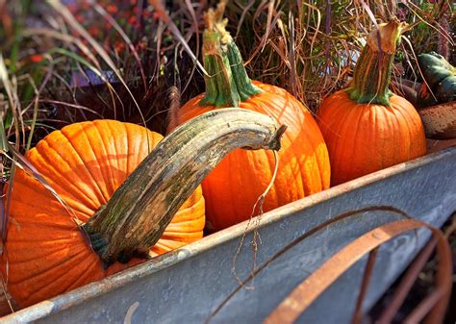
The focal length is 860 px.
1. Give me the longest visible dimension of the large orange pumpkin located at <254, 165>. [cm] Reply in plain English.
Physically, the large orange pumpkin located at <254, 165> is about 32.1 centimeters in length.
2. depth check: the large orange pumpkin located at <254, 165> vs the pumpkin stem located at <173, 179>, which is farther
Reply in plain English.
Of the large orange pumpkin located at <254, 165> and the pumpkin stem located at <173, 179>, the one farther from the camera is the large orange pumpkin.
3. If you stretched a string from the pumpkin stem located at <173, 179> straight to the large orange pumpkin located at <254, 165>, how long would it be? [cm] Reply in plain English.
From the pumpkin stem located at <173, 179> to the large orange pumpkin located at <254, 165> it is 26.8 centimeters.
